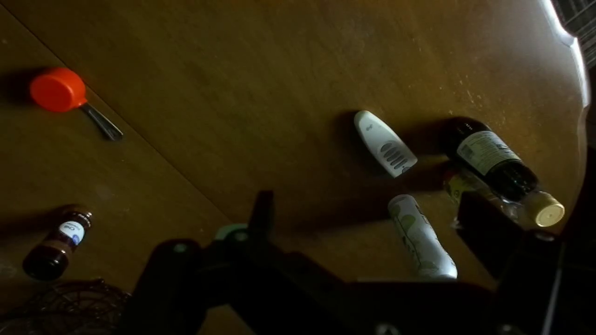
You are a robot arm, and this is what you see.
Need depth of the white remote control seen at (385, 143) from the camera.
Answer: ~0.535 metres
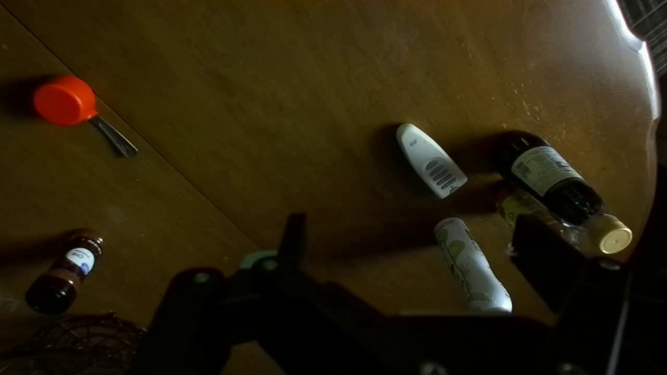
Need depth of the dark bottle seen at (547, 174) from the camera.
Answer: ~0.453 metres
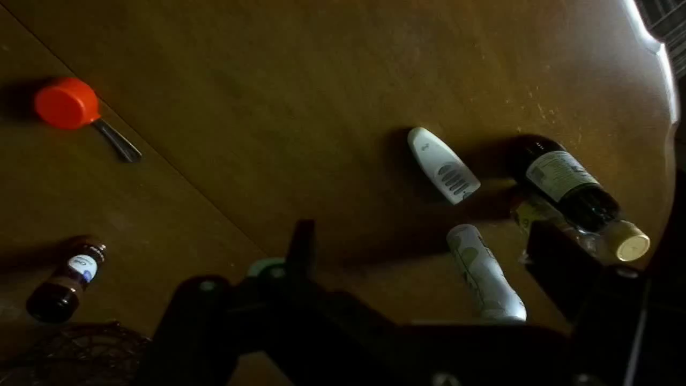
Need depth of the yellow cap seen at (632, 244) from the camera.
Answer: ~0.379 metres
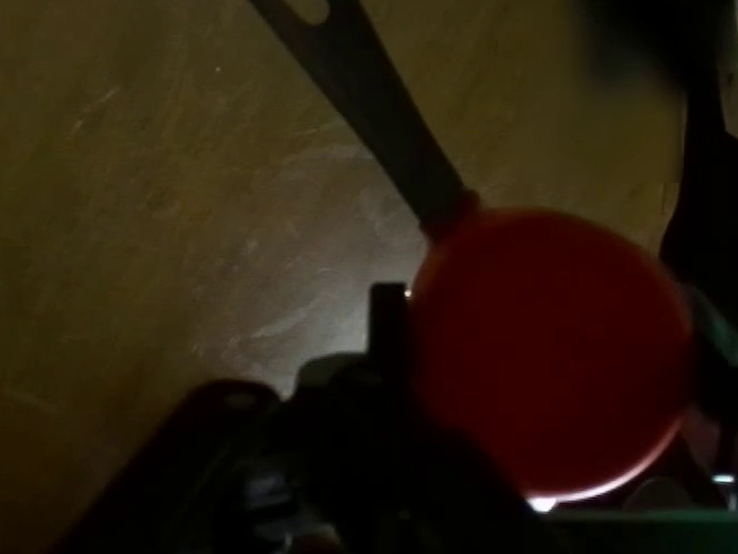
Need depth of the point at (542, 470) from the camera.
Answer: ~0.138 metres
